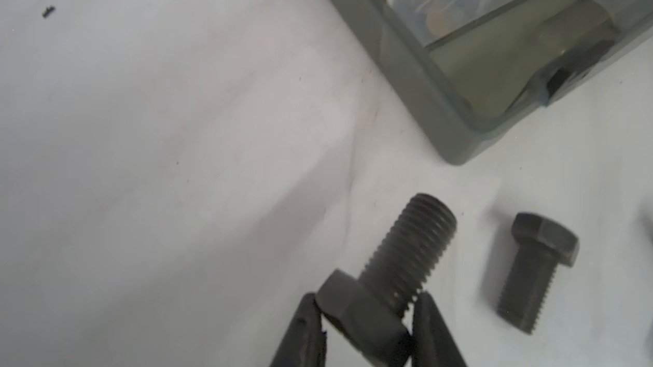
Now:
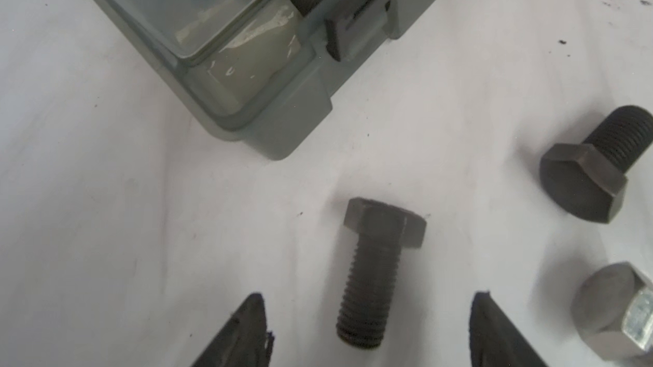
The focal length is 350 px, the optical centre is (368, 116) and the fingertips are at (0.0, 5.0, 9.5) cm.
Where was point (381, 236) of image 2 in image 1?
[556, 247]
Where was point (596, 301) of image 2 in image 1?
out of view
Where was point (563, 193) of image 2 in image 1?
out of view
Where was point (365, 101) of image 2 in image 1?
[519, 141]
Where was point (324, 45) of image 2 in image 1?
[546, 89]
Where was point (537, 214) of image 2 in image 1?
out of view
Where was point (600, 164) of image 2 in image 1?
out of view
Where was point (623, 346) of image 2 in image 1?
out of view
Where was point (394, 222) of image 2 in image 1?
[569, 239]
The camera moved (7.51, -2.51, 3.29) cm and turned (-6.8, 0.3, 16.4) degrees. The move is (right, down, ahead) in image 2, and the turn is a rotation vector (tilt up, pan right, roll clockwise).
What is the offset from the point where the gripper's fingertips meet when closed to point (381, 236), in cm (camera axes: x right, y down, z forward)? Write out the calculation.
Match in image 1: (556, 247)
Lens distortion: small
Corrected for the turn = (556, 247) rotated by (6.8, -0.3, -16.4) degrees = (571, 146)
Parallax in x = 571 − 381 = 190 px
Pixels from centre = 571 − 368 = 203 px
Depth = (focal length × move right − pixels from centre × move ahead) / parallax = (350 × 7.51 − 203 × 3.29) / 190 = (2628.5 − 667.87) / 190 = 1960.63 / 190 = 10.3 cm
Right of the camera ≈ 0.4 cm
Down from the camera ≈ 3.3 cm
Offset = (right, down, depth) − fingertips = (0.4, 3.3, 10.3) − (0.0, 5.0, 9.5) = (0.4, -1.7, 0.8) cm
Between the fingers? maybe
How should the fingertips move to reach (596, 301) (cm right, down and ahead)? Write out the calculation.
Match in image 1: out of view, so can't triangulate
Depth by eye ≈ 10.6 cm
Right of the camera ≈ 6.9 cm
Down from the camera ≈ 5.3 cm
Offset = (right, down, depth) − fingertips = (6.9, 5.3, 10.6) − (0.0, 5.0, 9.5) = (6.9, 0.3, 1.1) cm
Between the fingers? no
